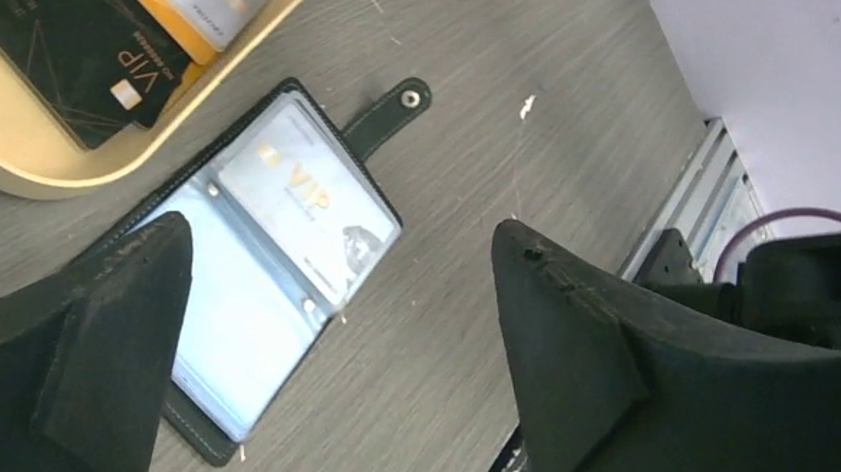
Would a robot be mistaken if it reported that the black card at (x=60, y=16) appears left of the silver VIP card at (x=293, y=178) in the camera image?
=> No.
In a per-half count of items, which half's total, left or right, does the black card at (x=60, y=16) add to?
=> Left.
